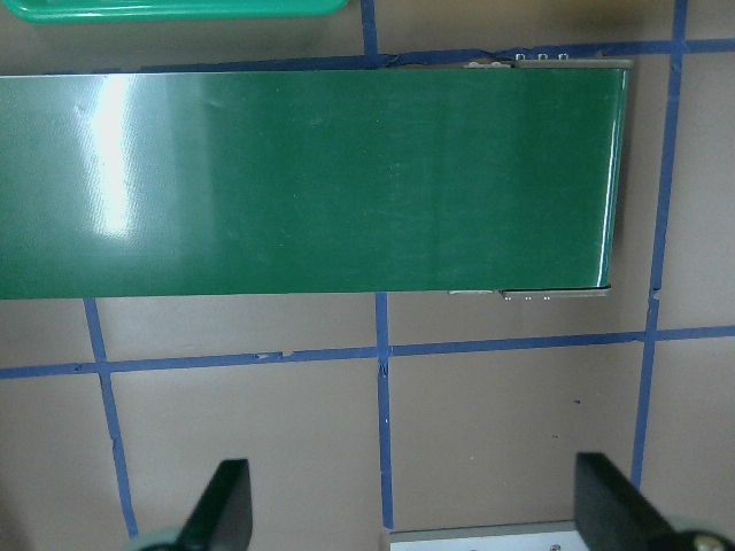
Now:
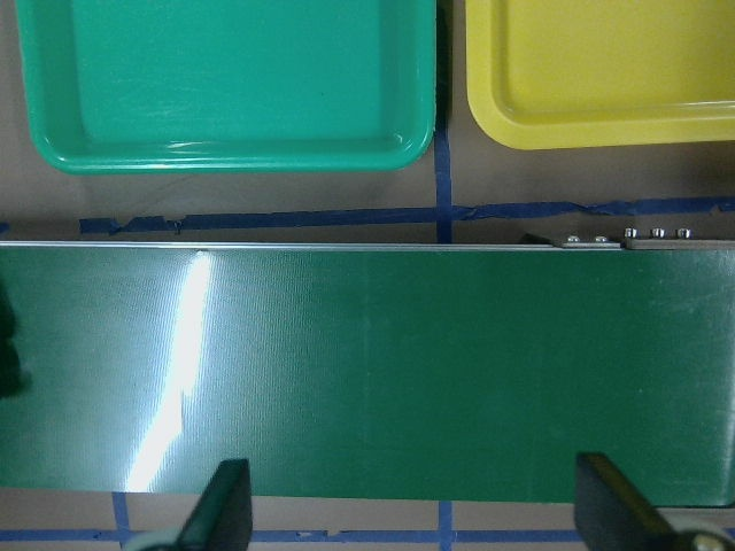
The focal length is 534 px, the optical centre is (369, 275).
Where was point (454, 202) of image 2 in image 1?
[379, 50]
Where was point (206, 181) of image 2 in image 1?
[158, 34]
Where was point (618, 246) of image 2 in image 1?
[509, 66]
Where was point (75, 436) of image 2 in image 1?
[55, 251]
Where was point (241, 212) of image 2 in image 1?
[192, 62]
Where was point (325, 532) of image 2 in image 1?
[280, 353]
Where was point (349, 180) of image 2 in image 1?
[287, 31]
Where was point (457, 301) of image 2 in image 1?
[378, 118]
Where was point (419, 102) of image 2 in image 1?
out of view
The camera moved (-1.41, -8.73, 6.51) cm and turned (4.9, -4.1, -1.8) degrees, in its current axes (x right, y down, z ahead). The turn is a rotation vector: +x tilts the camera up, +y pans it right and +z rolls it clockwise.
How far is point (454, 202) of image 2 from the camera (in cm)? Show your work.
Same point in image 1: (379, 50)
Lens distortion: small
Without the rotation = (379, 50) rotated by (-4.9, 4.1, 1.8) degrees = (423, 102)
Parallax in y = 102 - 202 = -100 px
Pixels from centre = 102 - 275 = -173 px
Depth = (focal length × move down - pixels from centre × move ahead) / parallax = (534 × (-8.73) - (-173) × 6.51) / (-100) = (-4661.82 - (-1126.23)) / (-100) = -3535.59 / (-100) = 35.4 cm
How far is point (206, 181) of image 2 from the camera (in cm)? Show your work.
Same point in image 1: (158, 34)
Lens distortion: small
Without the rotation = (158, 34) rotated by (-4.9, 4.1, 1.8) degrees = (214, 87)
Parallax in y = 87 - 181 = -94 px
Pixels from centre = 87 - 275 = -188 px
Depth = (focal length × move down - pixels from centre × move ahead) / parallax = (534 × (-8.73) - (-188) × 6.51) / (-94) = (-4661.82 - (-1223.88)) / (-94) = -3437.94 / (-94) = 36.6 cm
